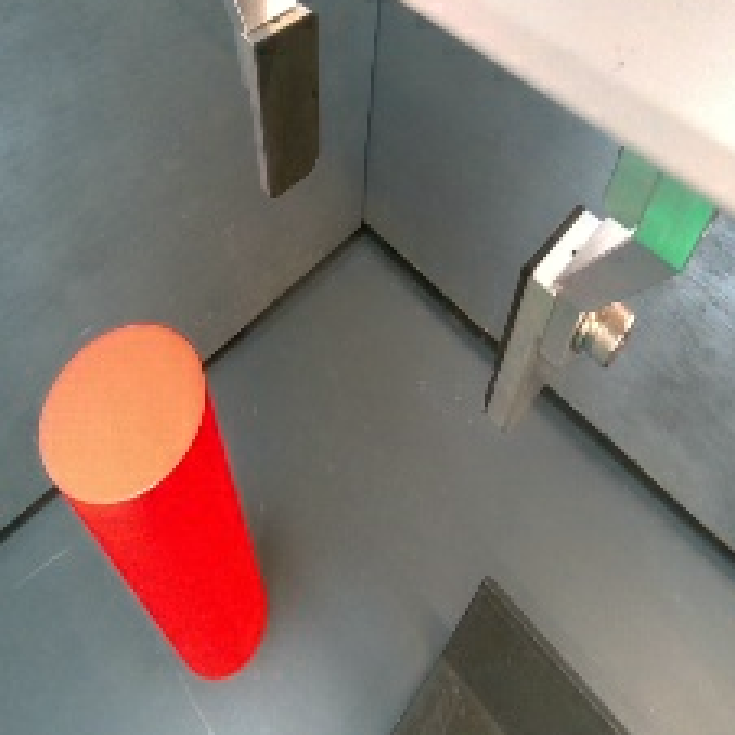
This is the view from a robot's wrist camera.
Query: What is the distance between the camera and the tall red cylinder at 151,499?
Result: Roughly 14.3 centimetres
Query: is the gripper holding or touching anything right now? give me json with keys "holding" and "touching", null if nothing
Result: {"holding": null, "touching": null}
Query: I wonder if the point at 635,206 is further away from the camera than the point at 82,281. (yes/no)
Result: No
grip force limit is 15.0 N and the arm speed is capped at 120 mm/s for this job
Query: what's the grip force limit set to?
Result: 15.0 N
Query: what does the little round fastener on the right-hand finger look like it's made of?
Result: shiny metal
Query: Which of the point at 502,375 or the point at 499,622 is the shorter distance from the camera?
Result: The point at 502,375
Query: How far is the point at 310,661 from me, looking through this camera?
Result: Roughly 26.3 centimetres
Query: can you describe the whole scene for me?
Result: a wrist camera looks down into the corner of a dark grey floor and walls, with two gripper fingers reaching in from the top and right. a red cylinder with an orange top stands on the left, and a dark angular object pokes in at the bottom. there's also a pale panel across the upper right corner with a bit of green below it.
